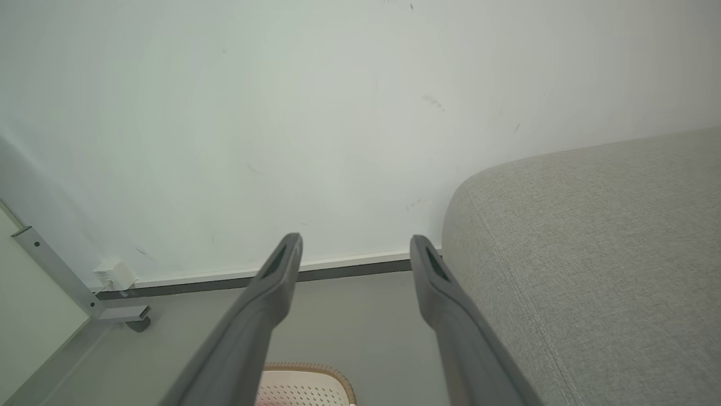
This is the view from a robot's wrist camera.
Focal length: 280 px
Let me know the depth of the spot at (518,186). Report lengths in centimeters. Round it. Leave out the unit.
37
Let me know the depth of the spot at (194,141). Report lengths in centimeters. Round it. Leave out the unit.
62
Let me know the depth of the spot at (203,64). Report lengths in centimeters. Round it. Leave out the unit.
53
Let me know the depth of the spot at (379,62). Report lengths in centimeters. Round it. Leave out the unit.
51
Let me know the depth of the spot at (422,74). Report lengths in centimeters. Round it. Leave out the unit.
51
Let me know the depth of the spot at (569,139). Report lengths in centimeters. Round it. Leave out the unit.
55
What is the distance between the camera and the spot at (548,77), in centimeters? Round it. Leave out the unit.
49
